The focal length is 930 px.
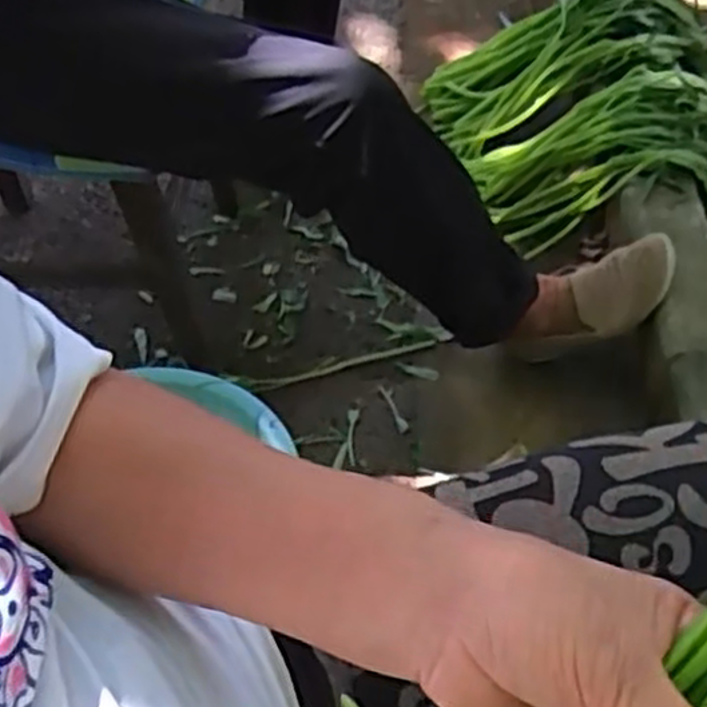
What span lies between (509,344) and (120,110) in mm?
494

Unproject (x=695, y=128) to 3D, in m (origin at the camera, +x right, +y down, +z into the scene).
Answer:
(0.413, -0.271, 1.076)

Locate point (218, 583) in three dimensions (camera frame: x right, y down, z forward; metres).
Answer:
(-0.048, 0.082, 0.350)

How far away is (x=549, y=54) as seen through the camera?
1.20 m

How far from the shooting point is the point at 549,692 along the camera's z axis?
11.30 inches

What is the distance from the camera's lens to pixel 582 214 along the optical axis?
1.13 metres

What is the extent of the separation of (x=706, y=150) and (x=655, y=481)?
0.68 meters

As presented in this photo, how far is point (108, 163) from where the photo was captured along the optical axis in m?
0.80

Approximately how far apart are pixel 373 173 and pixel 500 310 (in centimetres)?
22.5

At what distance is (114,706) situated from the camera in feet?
1.10

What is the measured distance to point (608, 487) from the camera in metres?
0.50

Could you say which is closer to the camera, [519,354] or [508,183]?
[519,354]

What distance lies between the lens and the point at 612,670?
0.28m

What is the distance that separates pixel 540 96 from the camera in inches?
47.24

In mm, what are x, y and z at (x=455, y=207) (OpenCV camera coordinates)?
(92, -132, 827)

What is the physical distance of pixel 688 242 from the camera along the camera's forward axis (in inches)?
39.71

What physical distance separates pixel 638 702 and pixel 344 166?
577mm

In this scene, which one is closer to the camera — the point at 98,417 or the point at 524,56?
the point at 98,417

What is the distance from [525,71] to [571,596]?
3.438ft

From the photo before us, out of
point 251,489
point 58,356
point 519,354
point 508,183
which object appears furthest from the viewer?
point 508,183

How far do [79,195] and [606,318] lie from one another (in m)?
0.71

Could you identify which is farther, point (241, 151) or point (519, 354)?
point (519, 354)

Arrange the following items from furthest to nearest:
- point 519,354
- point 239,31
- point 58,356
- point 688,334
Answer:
point 519,354, point 688,334, point 239,31, point 58,356
